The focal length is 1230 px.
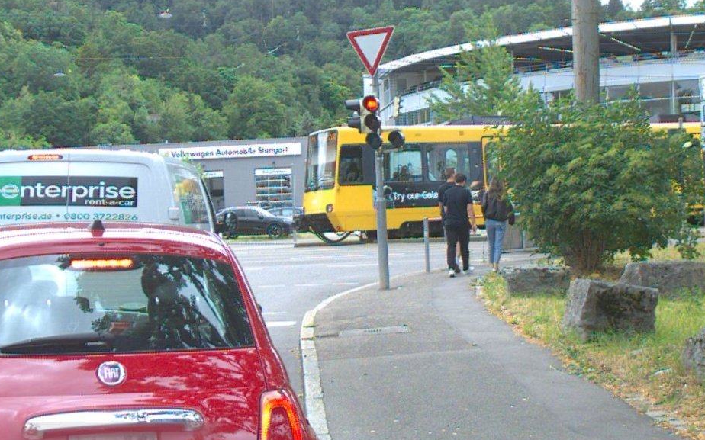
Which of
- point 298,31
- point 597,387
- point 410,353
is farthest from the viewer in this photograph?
point 298,31

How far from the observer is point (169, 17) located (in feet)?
156

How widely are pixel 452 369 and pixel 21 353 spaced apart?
6.74 m

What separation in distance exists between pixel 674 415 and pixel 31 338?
545cm

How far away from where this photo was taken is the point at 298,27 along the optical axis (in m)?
40.8

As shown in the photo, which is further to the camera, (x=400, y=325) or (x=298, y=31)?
(x=298, y=31)

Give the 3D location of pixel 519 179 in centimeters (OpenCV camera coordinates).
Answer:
(253, -58, 1878)

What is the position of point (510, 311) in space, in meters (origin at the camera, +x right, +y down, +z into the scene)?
(1.87, 1.03, 14.64)

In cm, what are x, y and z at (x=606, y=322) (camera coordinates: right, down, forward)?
(228, 88, 1119)

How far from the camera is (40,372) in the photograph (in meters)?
4.01

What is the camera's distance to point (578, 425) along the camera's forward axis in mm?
8163

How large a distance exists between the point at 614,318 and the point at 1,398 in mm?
8063

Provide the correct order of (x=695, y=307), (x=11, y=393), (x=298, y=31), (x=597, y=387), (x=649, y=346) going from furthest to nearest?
1. (x=298, y=31)
2. (x=695, y=307)
3. (x=649, y=346)
4. (x=597, y=387)
5. (x=11, y=393)

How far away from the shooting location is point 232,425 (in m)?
4.12

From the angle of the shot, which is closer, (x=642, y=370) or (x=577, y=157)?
(x=642, y=370)

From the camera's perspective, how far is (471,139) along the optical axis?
38.6m

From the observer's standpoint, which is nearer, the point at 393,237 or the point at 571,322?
the point at 571,322

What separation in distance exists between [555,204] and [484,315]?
14.3ft

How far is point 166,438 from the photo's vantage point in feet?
13.4

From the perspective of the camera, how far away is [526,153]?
18632 millimetres

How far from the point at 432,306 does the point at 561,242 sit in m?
3.81

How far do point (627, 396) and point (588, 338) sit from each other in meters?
2.17

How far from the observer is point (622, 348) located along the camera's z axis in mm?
10726
